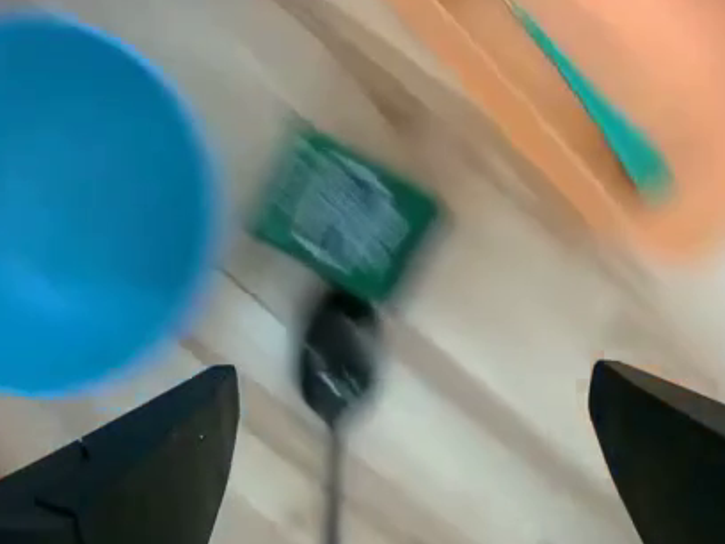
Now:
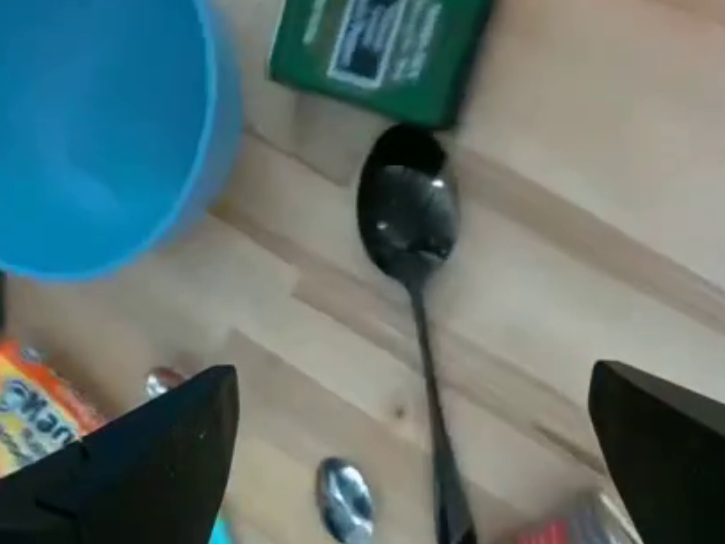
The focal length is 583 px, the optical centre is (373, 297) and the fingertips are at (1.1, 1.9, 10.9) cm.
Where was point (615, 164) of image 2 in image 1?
[503, 345]
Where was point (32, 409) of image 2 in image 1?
out of view
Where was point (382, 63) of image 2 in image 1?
[349, 247]
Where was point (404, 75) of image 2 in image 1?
[364, 262]
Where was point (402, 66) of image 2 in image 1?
[365, 254]
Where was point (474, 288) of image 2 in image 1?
[378, 424]
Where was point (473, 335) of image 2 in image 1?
[370, 460]
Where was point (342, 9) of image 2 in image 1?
[321, 197]
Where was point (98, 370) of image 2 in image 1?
out of view
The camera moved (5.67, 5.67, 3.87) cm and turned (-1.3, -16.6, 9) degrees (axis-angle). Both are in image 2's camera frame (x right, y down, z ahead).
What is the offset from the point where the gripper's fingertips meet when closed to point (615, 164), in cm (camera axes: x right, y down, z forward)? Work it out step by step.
In image 1: (503, 345)
Lens distortion: small
With the camera's turn undone = (503, 345) rotated by (1.3, 16.6, -9) degrees = (703, 299)
Shift in y = 299 - 164 = 135 px
Pixels from centre = 299 - 297 = 2 px
Depth = (focal length * move down - pixels from centre * move ahead) / shift = (583 * 5.67 - 2 * 3.87) / 135 = (3305.61 - 7.74) / 135 = 3297.87 / 135 = 24.4 cm
Right of the camera = (x - centre x) * depth / focal length = (615 - 373) * 24.4 / 583 = 10.1 cm
Down from the camera = (y - centre y) * depth / focal length = (164 - 297) * 24.4 / 583 = -5.6 cm
Offset = (right, down, depth) - fingertips = (10.1, -5.6, 24.4) - (1.1, 1.9, 10.9) = (9.0, -7.5, 13.5) cm
Between the fingers? no
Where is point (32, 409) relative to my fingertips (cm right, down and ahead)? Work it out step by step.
In image 1: out of view, so can't triangulate
Depth by eye: about 29.2 cm
Right of the camera: about -17.3 cm
Down from the camera: about 5.7 cm
Offset = (right, down, depth) - fingertips = (-17.3, 5.7, 29.2) - (1.1, 1.9, 10.9) = (-18.4, 3.8, 18.3) cm
Between the fingers? no
